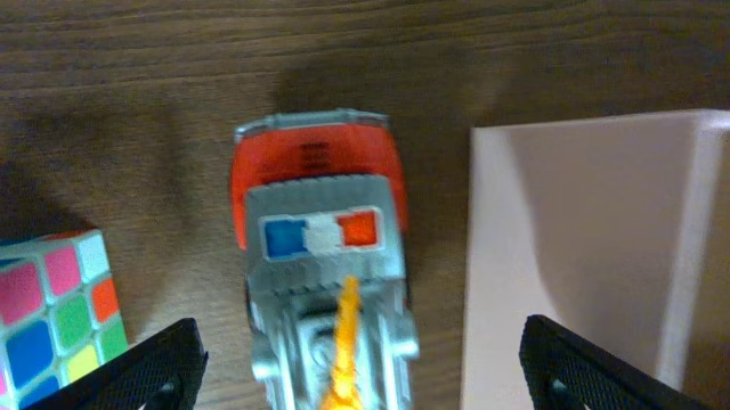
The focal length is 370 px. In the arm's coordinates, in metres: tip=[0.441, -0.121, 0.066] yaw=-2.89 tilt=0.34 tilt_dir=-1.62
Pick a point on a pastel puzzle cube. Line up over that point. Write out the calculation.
Pastel puzzle cube: at (62, 326)
Spot straight below the gripper: (361, 324)
Offset right in the image: about -0.101 m
Offset up in the image: about -0.013 m
Image right, in the arm's axes = (cos(yaw), sin(yaw)) = (cos(-2.89), sin(-2.89)) = (-0.969, -0.249)
Image up, in the arm's axes = (-sin(yaw), cos(yaw)) = (0.249, -0.969)
Move = offset right * image right + offset up * image up = -0.101 * (-0.969, -0.249) + (-0.013) * (0.249, -0.969) = (0.095, 0.038) m
Target = tip + move = (0.441, -0.121) + (0.095, 0.038) = (0.536, -0.083) m
Distance to move = sqrt(0.095^2 + 0.038^2) = 0.102 m
Lined up before the move (within 0.02 m)? 0.102 >= 0.02, so no
